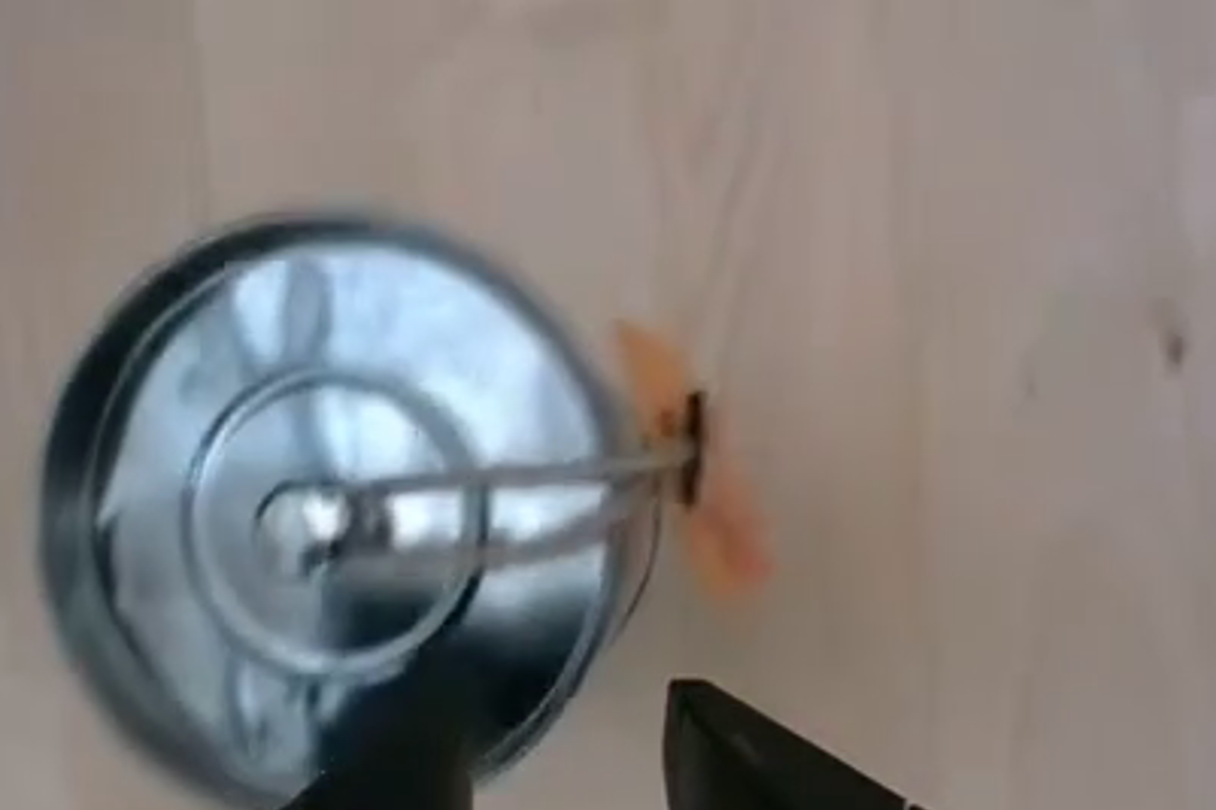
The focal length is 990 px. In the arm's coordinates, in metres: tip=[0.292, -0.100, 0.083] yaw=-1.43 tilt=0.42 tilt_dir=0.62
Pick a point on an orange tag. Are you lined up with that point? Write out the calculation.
Orange tag: at (726, 550)
Where the gripper would land: (619, 653)
Offset right in the image ~ 0.021 m
Offset up in the image ~ 0.020 m
Image right, in the arm's axes = (cos(yaw), sin(yaw)) = (cos(-1.43), sin(-1.43)) = (0.140, -0.990)
Image up, in the arm's axes = (-sin(yaw), cos(yaw)) = (0.990, 0.140)
Move = offset right * image right + offset up * image up = 0.021 * (0.140, -0.990) + 0.020 * (0.990, 0.140) = (0.023, -0.018) m
Goal = tip + move = (0.292, -0.100) + (0.023, -0.018) = (0.315, -0.118) m
Length of the move = sqrt(0.023**2 + (-0.018)**2) = 0.029 m
Lined up (within 0.02 m)? 0.029 >= 0.02, so no
